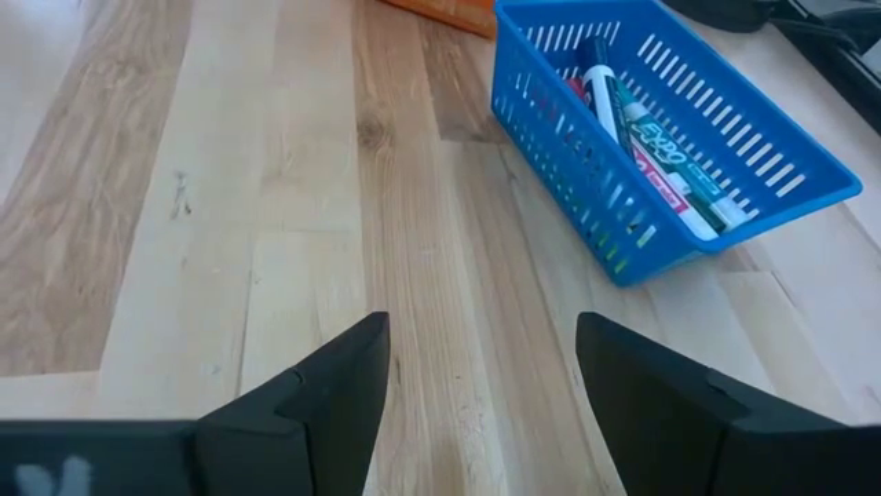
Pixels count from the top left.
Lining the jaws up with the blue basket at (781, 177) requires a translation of 15.4 cm right and 1.3 cm up.
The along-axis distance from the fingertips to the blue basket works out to 12.1 cm.
